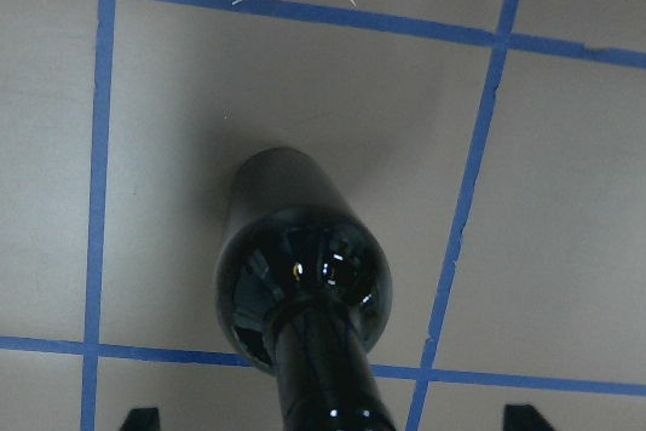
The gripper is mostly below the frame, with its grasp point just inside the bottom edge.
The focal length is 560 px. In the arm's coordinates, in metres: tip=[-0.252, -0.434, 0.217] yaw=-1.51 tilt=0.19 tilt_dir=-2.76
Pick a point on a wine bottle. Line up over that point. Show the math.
Wine bottle: pixel (303, 279)
Where the gripper would land: (327, 418)
Error right in the picture ≈ -0.003 m
Error up in the picture ≈ 0.023 m
Picture right, in the arm's axes = (cos(yaw), sin(yaw)) = (cos(-1.51), sin(-1.51)) = (0.061, -0.998)
Picture up, in the arm's axes = (-sin(yaw), cos(yaw)) = (0.998, 0.061)
Move = error right × picture right + error up × picture up = -0.003 × (0.061, -0.998) + 0.023 × (0.998, 0.061) = (0.023, 0.004) m
New position = tip + move = (-0.252, -0.434) + (0.023, 0.004) = (-0.229, -0.430) m
Length of the move = √(0.023² + 0.004²) = 0.023 m
Already lined up (within 0.02 m)? 0.023 ≥ 0.02, so no
